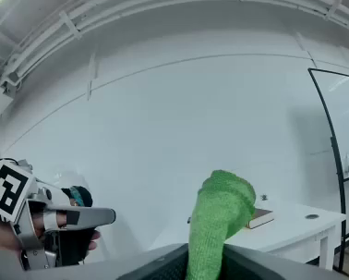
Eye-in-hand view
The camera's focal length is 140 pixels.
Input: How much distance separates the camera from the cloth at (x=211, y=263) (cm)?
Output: 6.2 cm.
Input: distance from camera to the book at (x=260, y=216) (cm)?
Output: 50.7 cm.
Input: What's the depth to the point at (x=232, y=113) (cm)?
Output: 112.1 cm.
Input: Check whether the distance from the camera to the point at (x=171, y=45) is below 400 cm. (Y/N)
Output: Y.
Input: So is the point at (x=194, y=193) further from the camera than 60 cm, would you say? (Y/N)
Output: Y.
